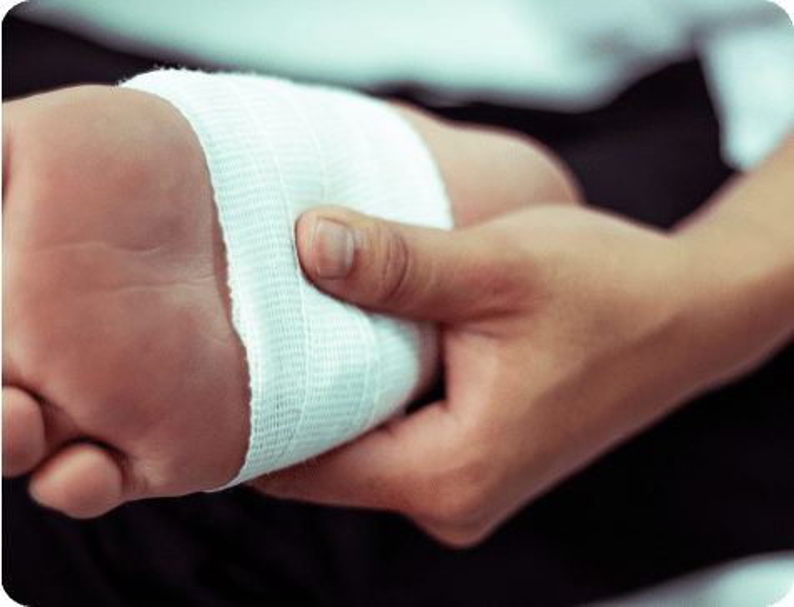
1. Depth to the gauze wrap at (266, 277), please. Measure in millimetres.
~242 mm.
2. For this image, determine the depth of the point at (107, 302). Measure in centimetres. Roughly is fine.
~21 cm.
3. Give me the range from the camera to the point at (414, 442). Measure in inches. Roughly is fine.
~11 in.
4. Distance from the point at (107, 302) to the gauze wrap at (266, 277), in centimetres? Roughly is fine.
~4 cm.
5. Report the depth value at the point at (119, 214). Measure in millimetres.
~215 mm.
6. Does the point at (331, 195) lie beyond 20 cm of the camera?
Yes.
